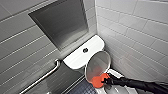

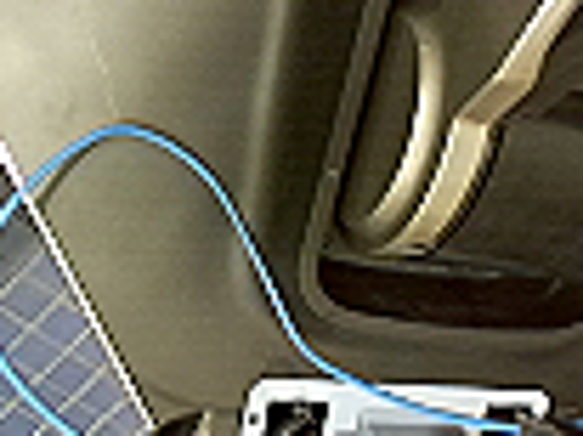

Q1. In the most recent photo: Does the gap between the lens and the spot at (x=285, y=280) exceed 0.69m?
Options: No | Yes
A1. No

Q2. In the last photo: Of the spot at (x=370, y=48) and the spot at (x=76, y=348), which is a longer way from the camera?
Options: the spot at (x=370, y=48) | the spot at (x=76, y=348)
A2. the spot at (x=76, y=348)

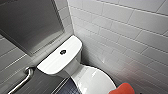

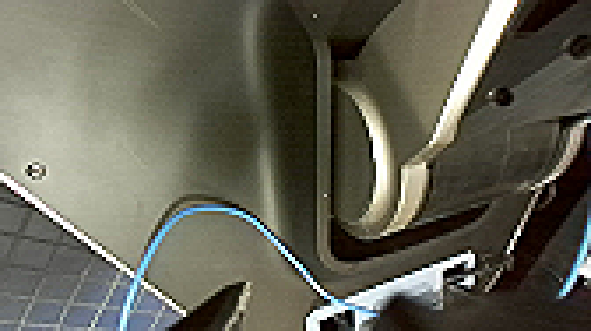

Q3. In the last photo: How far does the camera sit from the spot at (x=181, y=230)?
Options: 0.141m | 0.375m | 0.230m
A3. 0.230m

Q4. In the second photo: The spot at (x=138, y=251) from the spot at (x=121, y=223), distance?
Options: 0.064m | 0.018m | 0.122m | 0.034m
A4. 0.018m

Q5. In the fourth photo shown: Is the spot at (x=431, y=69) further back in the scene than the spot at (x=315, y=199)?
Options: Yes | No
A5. No

